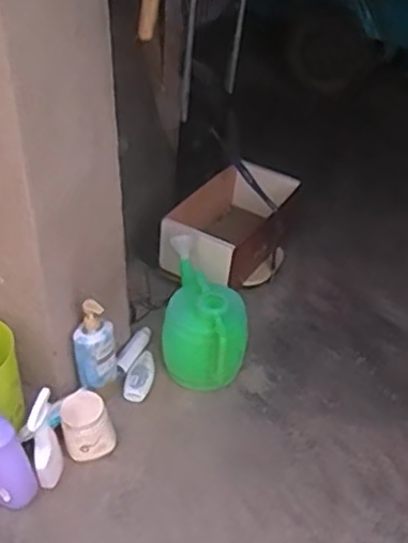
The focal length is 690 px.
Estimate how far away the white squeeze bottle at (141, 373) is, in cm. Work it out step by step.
Endpoints: (152, 353), (128, 401)
Actual size ≈ 13.7 cm
Apparent size = √((152 - 128)² + (401 - 353)²) = 54 px
Distance = focal length × actual size / apparent size = 690 × 13.7 / 54 = 175.1 cm
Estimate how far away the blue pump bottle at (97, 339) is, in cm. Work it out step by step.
Endpoints: (89, 298), (98, 390)
Actual size ≈ 21.7 cm
Apparent size = √((98 - 89)² + (390 - 298)²) = 92 px
Distance = focal length × actual size / apparent size = 690 × 21.7 / 92 = 162.8 cm
